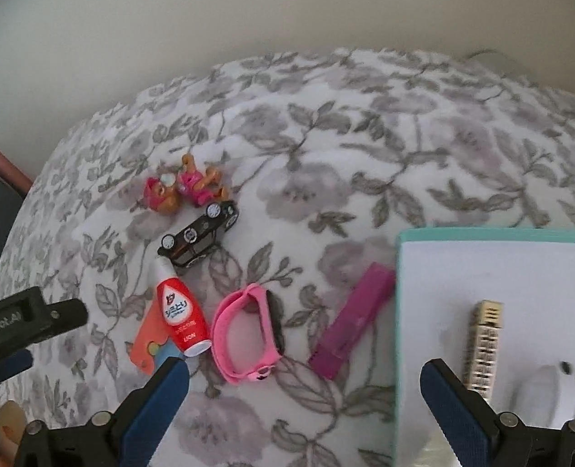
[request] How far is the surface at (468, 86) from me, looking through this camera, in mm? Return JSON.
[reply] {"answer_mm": 252}
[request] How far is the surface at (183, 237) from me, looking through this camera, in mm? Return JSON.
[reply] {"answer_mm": 203}
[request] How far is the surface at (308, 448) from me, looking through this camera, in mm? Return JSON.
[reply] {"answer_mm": 136}
